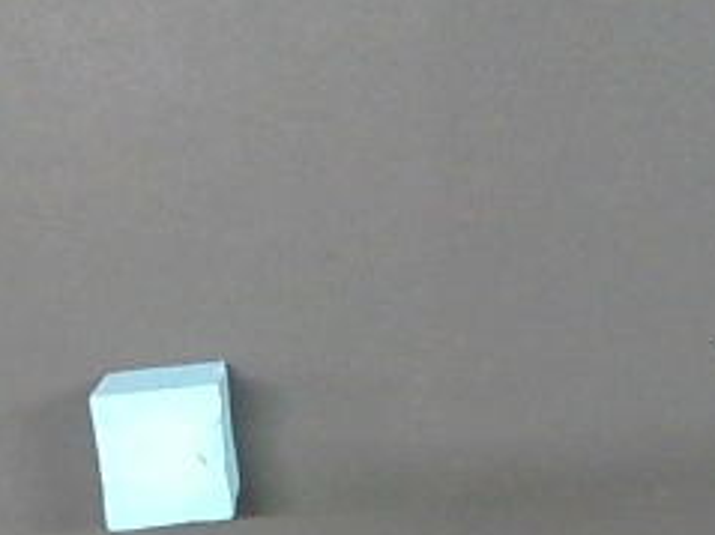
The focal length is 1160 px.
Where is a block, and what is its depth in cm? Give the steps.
Position in the image: (163, 422)
Endpoints: (156, 370), (174, 524)
Size in the image = √((174 − 156)² + (524 − 370)²) = 155 px
Real size ≈ 7.0 cm
Depth = focal length × real size ÷ size in the image = 1160 × 7.0 ÷ 155 = 52.4 cm
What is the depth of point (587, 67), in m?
0.531
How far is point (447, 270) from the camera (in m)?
0.551
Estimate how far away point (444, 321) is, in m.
0.556
